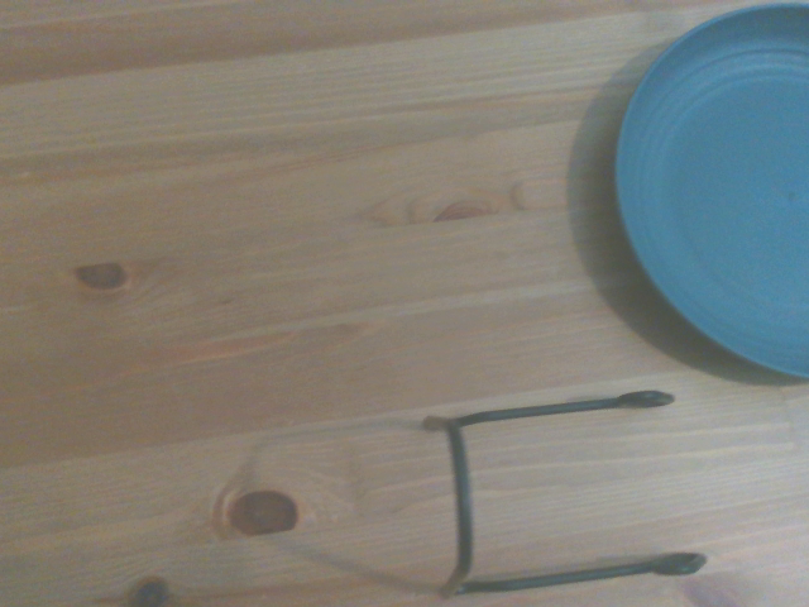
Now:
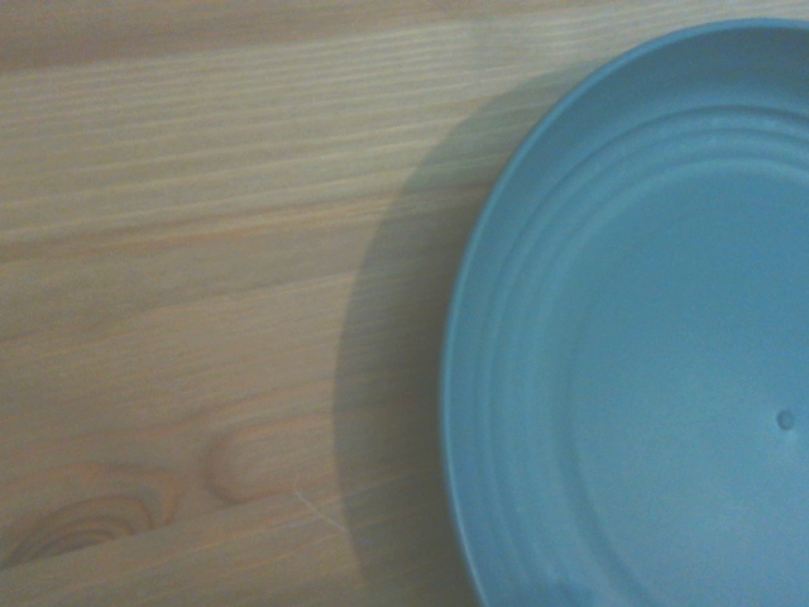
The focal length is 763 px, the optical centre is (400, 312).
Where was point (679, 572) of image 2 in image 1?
[729, 260]
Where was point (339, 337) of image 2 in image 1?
[571, 147]
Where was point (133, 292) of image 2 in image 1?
[485, 123]
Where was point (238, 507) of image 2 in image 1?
[524, 210]
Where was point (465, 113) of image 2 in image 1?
[638, 52]
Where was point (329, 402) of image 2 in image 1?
[565, 174]
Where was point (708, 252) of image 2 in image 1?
[760, 120]
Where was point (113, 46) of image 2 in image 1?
[481, 24]
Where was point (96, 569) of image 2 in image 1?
[468, 226]
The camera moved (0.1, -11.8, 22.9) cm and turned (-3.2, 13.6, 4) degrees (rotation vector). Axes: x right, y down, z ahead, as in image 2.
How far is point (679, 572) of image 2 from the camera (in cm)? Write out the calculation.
In image 1: (729, 260)
Lens distortion: small
Corrected for the turn = (729, 260) rotated by (3.2, -13.6, -4) degrees = (527, 206)
Parallax in y = 206 − 572 = -366 px
Pixels from centre = 206 − 312 = -106 px
Depth = (focal length × move down − pixels from centre × move ahead) ÷ parallax = (763 × (-11.8) − (-106) × 22.9) ÷ (-366) = (-9003.4 − (-2427.4)) ÷ (-366) = -6576 ÷ (-366) = 18.0 cm
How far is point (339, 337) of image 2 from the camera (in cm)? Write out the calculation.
In image 1: (571, 147)
Lens distortion: small
Corrected for the turn = (571, 147) rotated by (3.2, -13.6, -4) degrees = (375, 101)
Parallax in y = 101 − 337 = -236 px
Pixels from centre = 101 − 312 = -211 px
Depth = (focal length × move down − pixels from centre × move ahead) ÷ parallax = (763 × (-11.8) − (-211) × 22.9) ÷ (-236) = (-9003.4 − (-4831.9)) ÷ (-236) = -4171.5 ÷ (-236) = 17.7 cm
